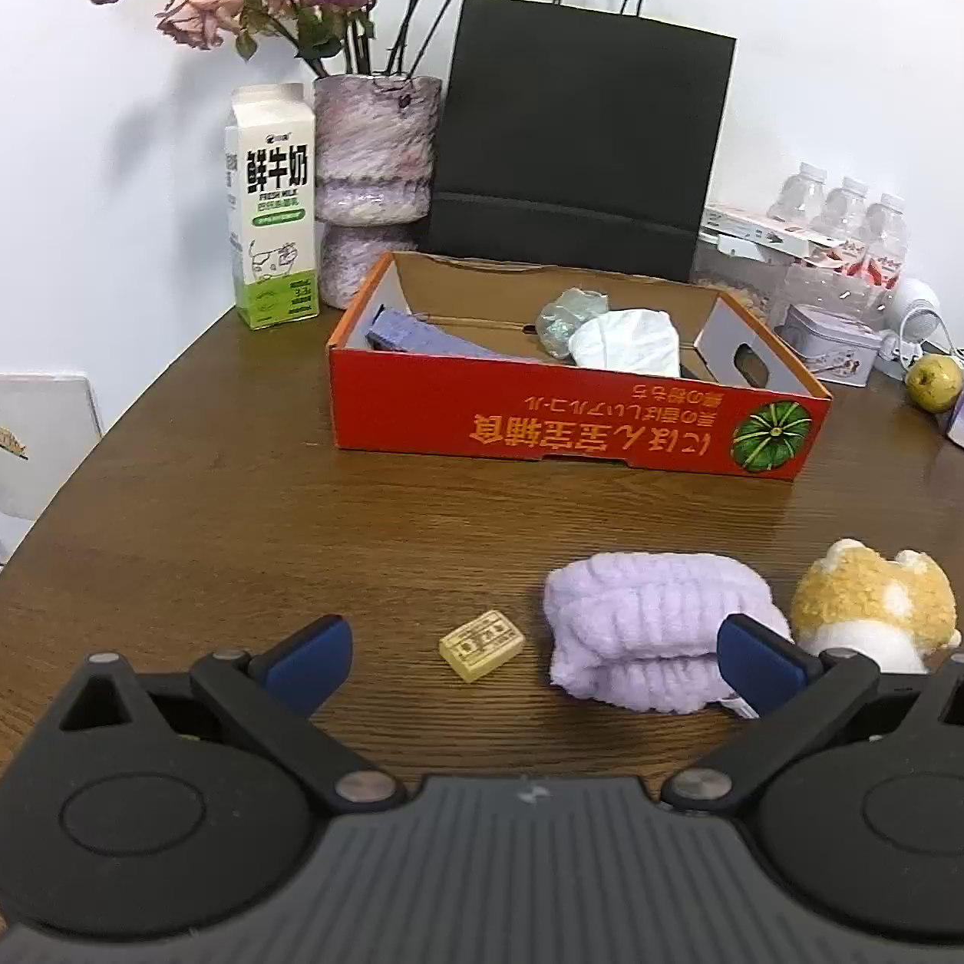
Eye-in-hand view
Which is at less depth: the red cardboard box at (749, 414) or the small yellow block at (484, 643)?
Answer: The small yellow block
Check whether the width of the small yellow block at (484, 643) is under 0.04m.
Answer: Yes
The milk carton at (271, 133) is how far from the camera? Answer in m. Round it.
Answer: 0.39m
